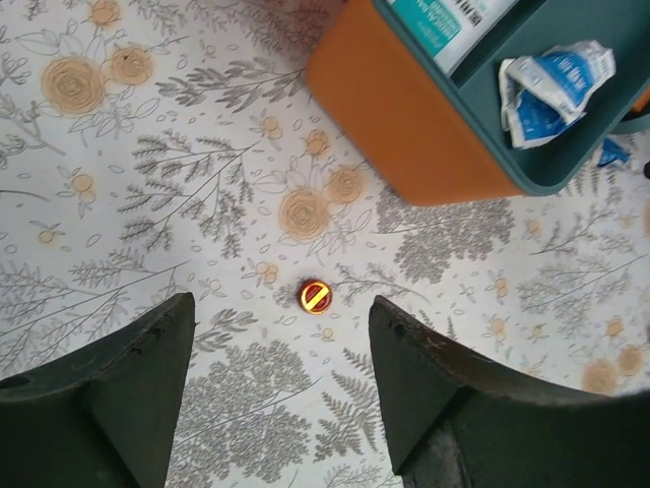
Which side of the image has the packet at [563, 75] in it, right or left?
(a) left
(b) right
b
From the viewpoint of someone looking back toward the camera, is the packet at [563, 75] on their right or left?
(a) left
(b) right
a
